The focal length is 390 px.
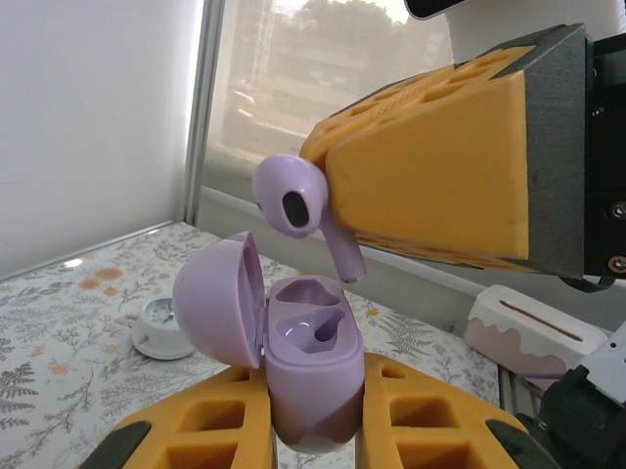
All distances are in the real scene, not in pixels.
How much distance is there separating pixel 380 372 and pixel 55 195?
0.734 m

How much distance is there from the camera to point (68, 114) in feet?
2.046

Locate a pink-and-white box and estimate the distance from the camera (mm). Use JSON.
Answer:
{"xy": [533, 332], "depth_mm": 592}

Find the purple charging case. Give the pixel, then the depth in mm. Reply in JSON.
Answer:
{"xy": [313, 391], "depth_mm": 70}

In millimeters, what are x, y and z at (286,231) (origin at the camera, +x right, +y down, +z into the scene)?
(-4, -1, 67)

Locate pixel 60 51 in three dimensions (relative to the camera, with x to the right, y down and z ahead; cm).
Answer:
(-37.6, -27.7, 57.6)

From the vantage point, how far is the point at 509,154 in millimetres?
68

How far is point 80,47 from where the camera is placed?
23.65 inches

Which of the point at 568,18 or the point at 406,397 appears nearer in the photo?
the point at 406,397

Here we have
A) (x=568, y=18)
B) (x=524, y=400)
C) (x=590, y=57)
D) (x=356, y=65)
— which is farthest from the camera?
(x=356, y=65)

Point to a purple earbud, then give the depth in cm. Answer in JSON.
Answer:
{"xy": [293, 200], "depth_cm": 6.5}

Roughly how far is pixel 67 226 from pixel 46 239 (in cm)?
4.1

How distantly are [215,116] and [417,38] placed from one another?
469 millimetres

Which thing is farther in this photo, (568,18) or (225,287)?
(568,18)

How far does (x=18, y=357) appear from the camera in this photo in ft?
1.455

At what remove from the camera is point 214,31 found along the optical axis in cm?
77.8

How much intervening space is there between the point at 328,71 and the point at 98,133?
45.5 centimetres

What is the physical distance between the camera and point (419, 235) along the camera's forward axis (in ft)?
0.239

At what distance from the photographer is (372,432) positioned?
0.059 meters

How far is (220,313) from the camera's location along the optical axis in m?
0.072
